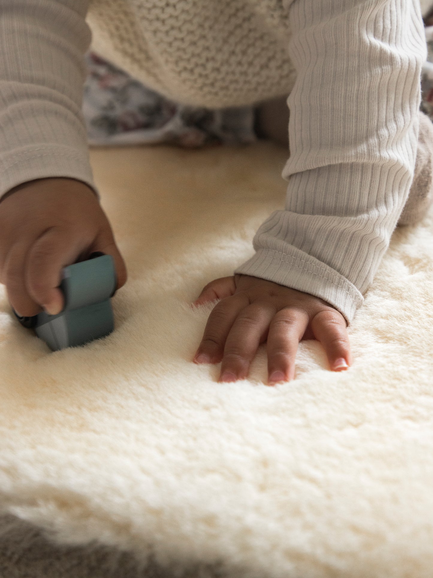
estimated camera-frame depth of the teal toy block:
333 millimetres
